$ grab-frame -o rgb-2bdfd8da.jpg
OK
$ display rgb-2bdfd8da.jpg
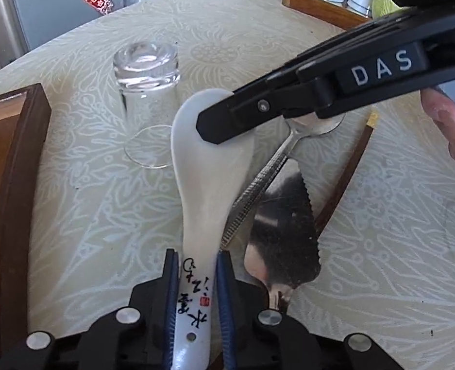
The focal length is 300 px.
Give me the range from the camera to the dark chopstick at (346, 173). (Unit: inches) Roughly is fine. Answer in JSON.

{"result_in": 7}

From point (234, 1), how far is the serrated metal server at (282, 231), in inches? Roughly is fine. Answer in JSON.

{"result_in": 14}

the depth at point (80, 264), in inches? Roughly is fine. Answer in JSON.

{"result_in": 5}

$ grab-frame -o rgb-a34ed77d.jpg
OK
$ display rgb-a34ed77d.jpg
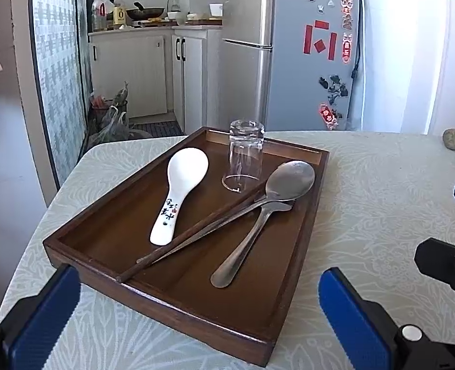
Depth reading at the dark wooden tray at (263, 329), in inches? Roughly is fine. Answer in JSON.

{"result_in": 6}

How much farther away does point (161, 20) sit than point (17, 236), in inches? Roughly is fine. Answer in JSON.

{"result_in": 50}

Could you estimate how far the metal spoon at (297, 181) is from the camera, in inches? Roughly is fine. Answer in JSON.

{"result_in": 11}

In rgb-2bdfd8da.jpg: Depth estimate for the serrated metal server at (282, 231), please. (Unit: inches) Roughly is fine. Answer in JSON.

{"result_in": 6}

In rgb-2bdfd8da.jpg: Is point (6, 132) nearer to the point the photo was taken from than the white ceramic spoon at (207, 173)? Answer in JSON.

{"result": false}

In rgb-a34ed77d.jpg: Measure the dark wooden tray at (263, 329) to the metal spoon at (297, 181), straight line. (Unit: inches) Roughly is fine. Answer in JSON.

{"result_in": 7}

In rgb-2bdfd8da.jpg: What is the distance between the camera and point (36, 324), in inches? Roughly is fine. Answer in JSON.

{"result_in": 4}

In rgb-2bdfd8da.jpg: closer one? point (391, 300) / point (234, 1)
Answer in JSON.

{"result": "point (391, 300)"}

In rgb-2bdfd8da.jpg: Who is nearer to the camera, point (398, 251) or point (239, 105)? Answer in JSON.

{"result": "point (239, 105)"}

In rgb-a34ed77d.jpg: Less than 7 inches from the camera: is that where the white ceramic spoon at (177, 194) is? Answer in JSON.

{"result": false}

